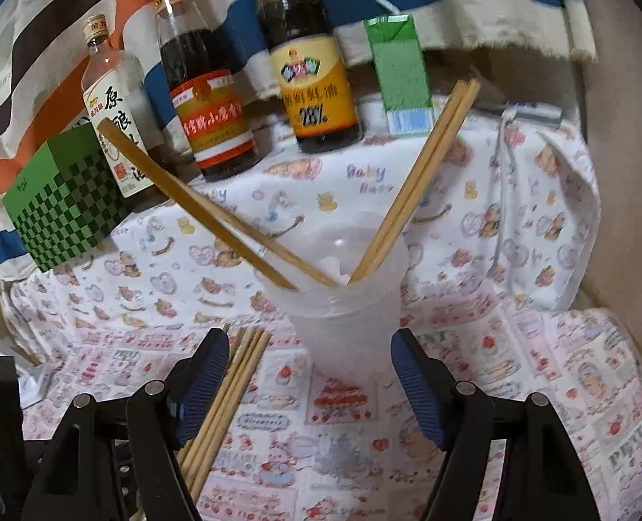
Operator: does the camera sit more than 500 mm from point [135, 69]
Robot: Nope.
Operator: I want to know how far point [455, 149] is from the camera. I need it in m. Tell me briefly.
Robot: Point [455, 149] sits 0.196 m from the camera.
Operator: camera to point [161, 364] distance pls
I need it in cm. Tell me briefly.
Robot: Measured from the camera, point [161, 364] is 26.0 cm away.
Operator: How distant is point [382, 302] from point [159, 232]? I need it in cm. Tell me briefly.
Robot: Measured in 3D, the distance from point [159, 232] to point [382, 302] is 22.2 cm.
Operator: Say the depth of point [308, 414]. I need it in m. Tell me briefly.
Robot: Along the camera's viewing axis, point [308, 414] is 0.186 m out.
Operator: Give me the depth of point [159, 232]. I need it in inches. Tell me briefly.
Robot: Point [159, 232] has a depth from the camera of 9.5 in.
